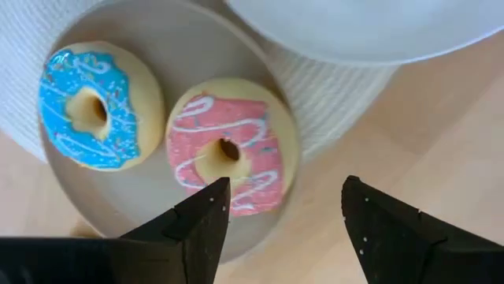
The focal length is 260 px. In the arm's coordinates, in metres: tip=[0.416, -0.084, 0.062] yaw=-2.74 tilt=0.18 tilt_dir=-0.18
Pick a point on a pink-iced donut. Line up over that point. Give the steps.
Pink-iced donut: at (231, 135)
Where the gripper would land: (281, 165)
Offset right in the picture ≈ -0.028 m
Offset up in the picture ≈ 0.016 m
Picture right, in the arm's axes = (cos(yaw), sin(yaw)) = (cos(-2.74), sin(-2.74)) = (-0.920, -0.391)
Picture up, in the arm's axes = (-sin(yaw), cos(yaw)) = (0.391, -0.920)
Move = offset right × picture right + offset up × picture up = -0.028 × (-0.920, -0.391) + 0.016 × (0.391, -0.920) = (0.032, -0.004) m
New position = tip + move = (0.416, -0.084) + (0.032, -0.004) = (0.448, -0.088) m
Length of the move = √(0.032² + (-0.004)²) = 0.032 m
Lined up before the move (within 0.02 m)? 0.032 ≥ 0.02, so no
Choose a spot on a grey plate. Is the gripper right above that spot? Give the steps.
Grey plate: at (191, 46)
Where the gripper would land: (281, 165)
Offset right in the picture ≈ -0.059 m
Offset up in the picture ≈ 0.066 m
Picture right, in the arm's axes = (cos(yaw), sin(yaw)) = (cos(-2.74), sin(-2.74)) = (-0.920, -0.391)
Picture up, in the arm's axes = (-sin(yaw), cos(yaw)) = (0.391, -0.920)
Move = offset right × picture right + offset up × picture up = -0.059 × (-0.920, -0.391) + 0.066 × (0.391, -0.920) = (0.080, -0.038) m
New position = tip + move = (0.416, -0.084) + (0.080, -0.038) = (0.496, -0.122) m
Length of the move = √(0.080² + (-0.038)²) = 0.089 m
Lined up (within 0.02 m)? 0.089 ≥ 0.02, so no
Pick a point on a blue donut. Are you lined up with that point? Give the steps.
Blue donut: at (77, 71)
Where the gripper would land: (281, 165)
Offset right in the picture ≈ -0.121 m
Offset up in the picture ≈ 0.051 m
Picture right, in the arm's axes = (cos(yaw), sin(yaw)) = (cos(-2.74), sin(-2.74)) = (-0.920, -0.391)
Picture up, in the arm's axes = (-sin(yaw), cos(yaw)) = (0.391, -0.920)
Move = offset right × picture right + offset up × picture up = -0.121 × (-0.920, -0.391) + 0.051 × (0.391, -0.920) = (0.131, 0.000) m
New position = tip + move = (0.416, -0.084) + (0.131, 0.000) = (0.547, -0.084) m
Length of the move = √(0.131² + 0.000²) = 0.131 m
Lined up (within 0.02 m)? 0.131 ≥ 0.02, so no
